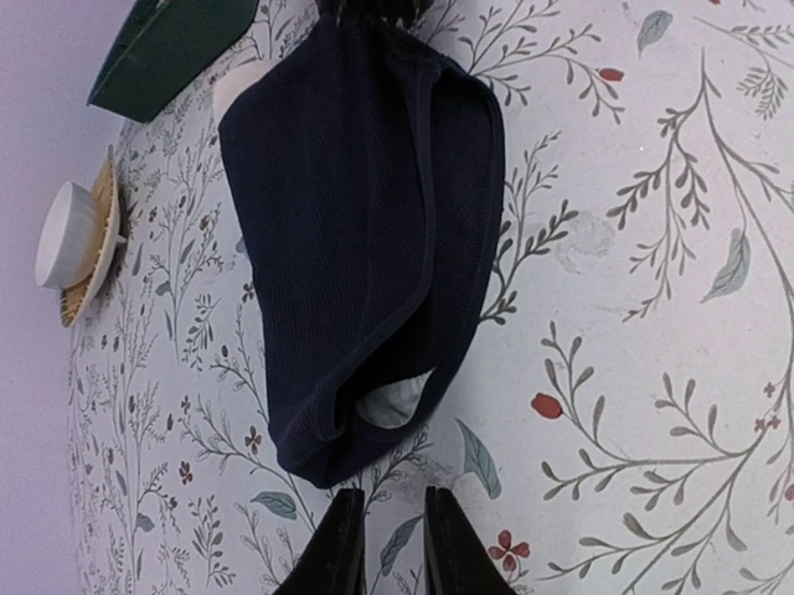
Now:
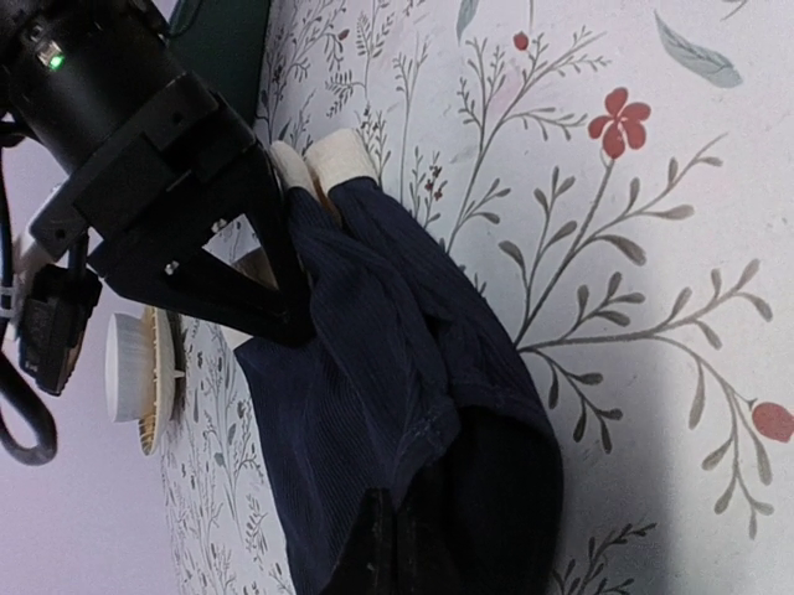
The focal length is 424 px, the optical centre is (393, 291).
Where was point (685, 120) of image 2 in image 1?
out of view
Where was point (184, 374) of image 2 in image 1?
[126, 240]
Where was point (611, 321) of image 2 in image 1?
[520, 54]
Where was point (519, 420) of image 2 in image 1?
[472, 98]
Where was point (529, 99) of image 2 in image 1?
out of view
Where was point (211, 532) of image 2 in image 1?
[133, 382]
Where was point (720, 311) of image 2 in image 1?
[574, 42]
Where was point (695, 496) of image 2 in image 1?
[579, 111]
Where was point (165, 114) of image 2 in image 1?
out of view
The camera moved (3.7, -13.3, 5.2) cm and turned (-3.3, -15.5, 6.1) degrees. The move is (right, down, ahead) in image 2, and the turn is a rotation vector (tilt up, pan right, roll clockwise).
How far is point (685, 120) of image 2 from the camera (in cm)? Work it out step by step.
In image 1: out of view, so can't triangulate
Estimated depth ≈ 7.7 cm
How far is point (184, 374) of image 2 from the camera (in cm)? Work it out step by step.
In image 1: (126, 240)
Lens distortion: too large to triangulate
Estimated depth ≈ 37.9 cm
